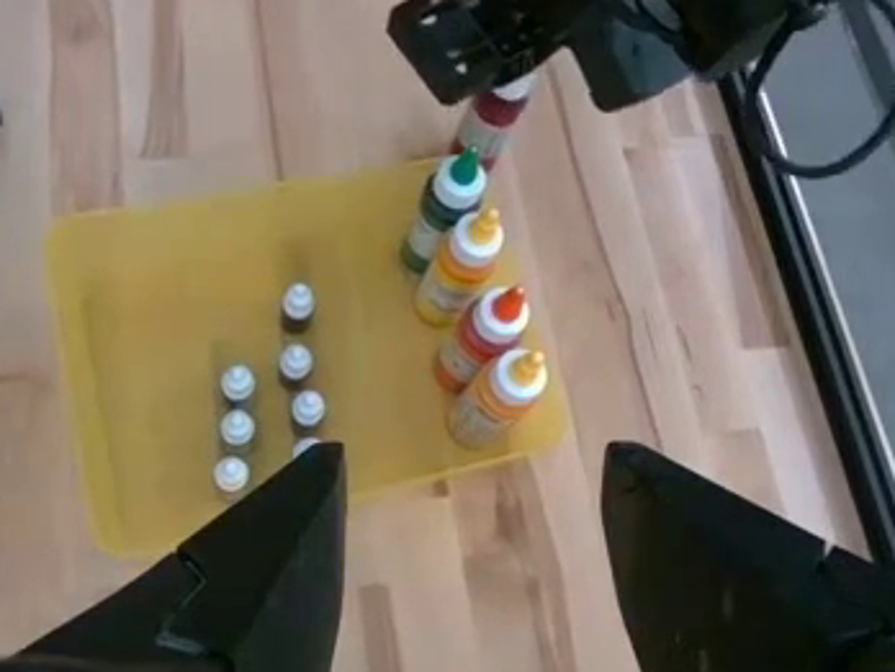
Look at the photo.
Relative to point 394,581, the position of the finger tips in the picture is higher.
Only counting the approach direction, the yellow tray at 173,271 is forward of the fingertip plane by 406 millimetres.
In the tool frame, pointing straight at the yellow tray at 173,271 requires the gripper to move down.
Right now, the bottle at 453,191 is 370 millimetres from the gripper tips.
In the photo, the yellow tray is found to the left of the gripper.
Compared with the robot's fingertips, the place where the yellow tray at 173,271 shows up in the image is higher.
